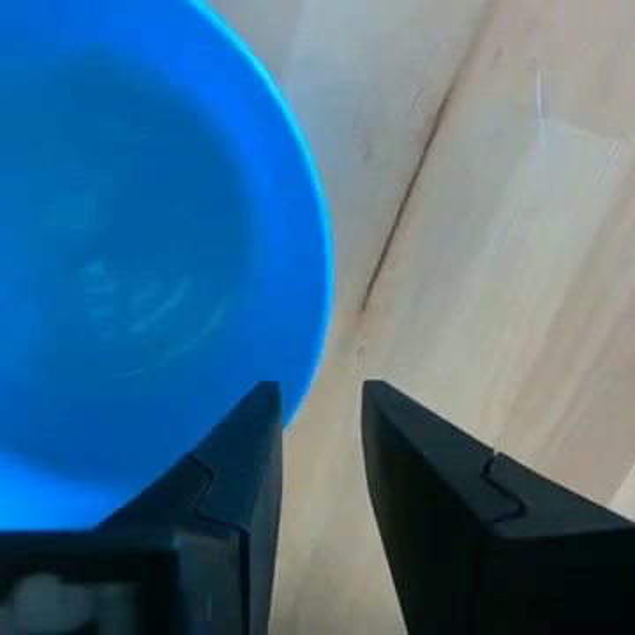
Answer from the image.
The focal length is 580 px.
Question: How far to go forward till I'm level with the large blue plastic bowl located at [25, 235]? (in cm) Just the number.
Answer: 5.1

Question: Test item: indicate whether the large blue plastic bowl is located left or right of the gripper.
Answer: left

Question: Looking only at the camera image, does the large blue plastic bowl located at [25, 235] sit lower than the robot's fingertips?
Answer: no

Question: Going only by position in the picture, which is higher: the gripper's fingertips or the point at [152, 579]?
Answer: the gripper's fingertips

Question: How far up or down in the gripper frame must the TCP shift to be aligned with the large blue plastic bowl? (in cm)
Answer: 2.3 up

